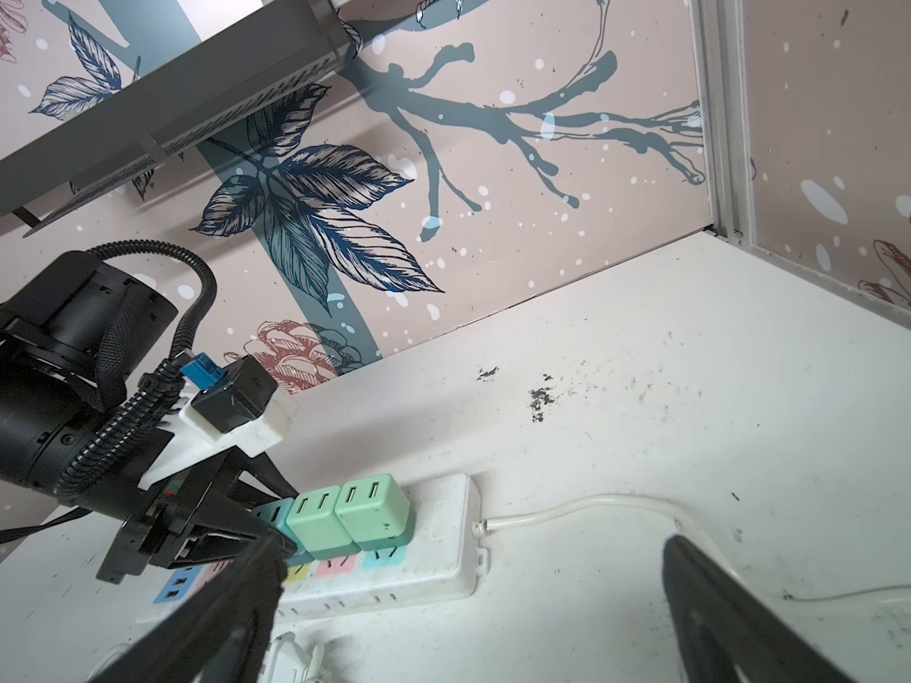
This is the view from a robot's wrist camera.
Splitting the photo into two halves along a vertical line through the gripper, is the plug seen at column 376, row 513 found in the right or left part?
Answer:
left
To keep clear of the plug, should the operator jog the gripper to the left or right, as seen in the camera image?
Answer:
right
